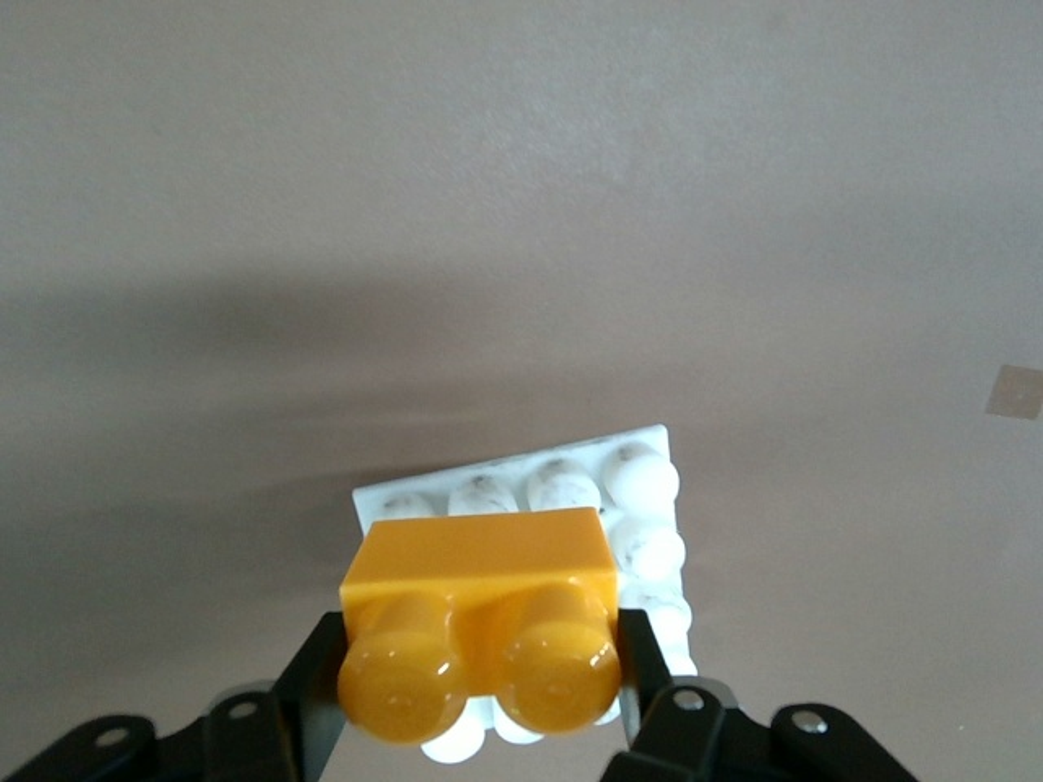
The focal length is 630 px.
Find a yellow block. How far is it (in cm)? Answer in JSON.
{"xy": [462, 606], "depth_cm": 13.5}
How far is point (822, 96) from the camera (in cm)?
23.6
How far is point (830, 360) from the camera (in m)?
0.267
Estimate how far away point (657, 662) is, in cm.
12.8
